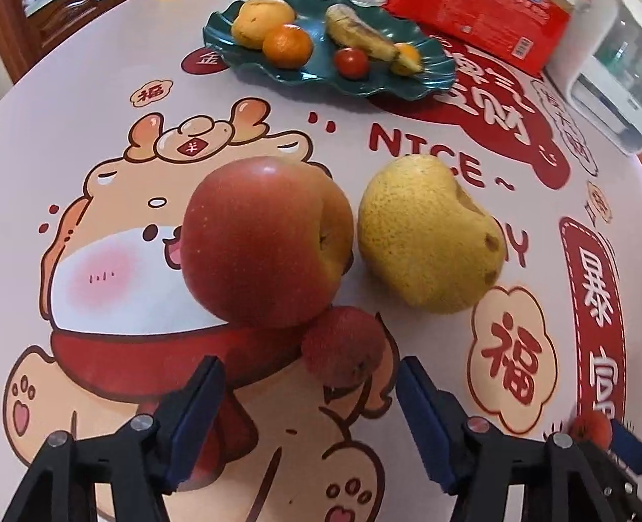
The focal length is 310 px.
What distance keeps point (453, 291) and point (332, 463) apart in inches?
3.51

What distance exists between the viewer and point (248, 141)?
0.184 m

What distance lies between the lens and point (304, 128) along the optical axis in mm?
197

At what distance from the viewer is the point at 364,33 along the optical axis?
20.6 centimetres

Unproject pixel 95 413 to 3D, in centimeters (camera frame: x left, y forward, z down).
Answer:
(10.5, 10.4, 7.0)

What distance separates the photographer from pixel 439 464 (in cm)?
6.6

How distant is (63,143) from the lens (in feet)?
0.547

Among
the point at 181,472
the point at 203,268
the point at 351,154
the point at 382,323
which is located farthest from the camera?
the point at 351,154

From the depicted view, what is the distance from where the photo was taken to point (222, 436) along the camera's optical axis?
0.113 metres

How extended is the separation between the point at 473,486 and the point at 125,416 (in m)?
0.137

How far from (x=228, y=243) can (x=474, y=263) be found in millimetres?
87

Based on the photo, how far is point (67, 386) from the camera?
4.16 inches

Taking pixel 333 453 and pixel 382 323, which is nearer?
pixel 333 453

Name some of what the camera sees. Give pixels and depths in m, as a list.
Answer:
- small rough red fruit [343,344]: 0.110 m
- green leaf-shaped plate [216,34]: 0.212 m
- red apple [267,242]: 0.090 m
- yellow pear [430,232]: 0.108 m

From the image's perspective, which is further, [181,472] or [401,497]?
[401,497]

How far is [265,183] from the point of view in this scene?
9.4 cm

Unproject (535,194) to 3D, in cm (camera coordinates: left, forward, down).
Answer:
(-18.3, 21.7, -6.0)

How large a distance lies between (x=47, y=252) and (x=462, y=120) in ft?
1.075
